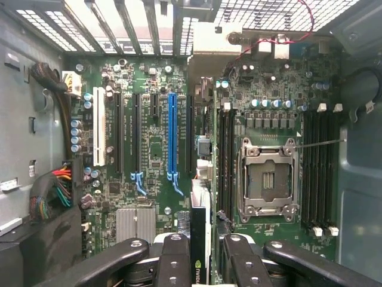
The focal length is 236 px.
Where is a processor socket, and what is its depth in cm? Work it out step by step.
Location: (267, 180)
Endpoints: (267, 146), (267, 215)
Apparent size = 215 - 146 = 69 px
True size: about 8.3 cm
Depth = focal length * true size / apparent size = 236 * 8.3 / 69 = 28.4 cm
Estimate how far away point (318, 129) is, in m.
0.286
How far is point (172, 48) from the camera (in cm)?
24.5
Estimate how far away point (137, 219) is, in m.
0.270
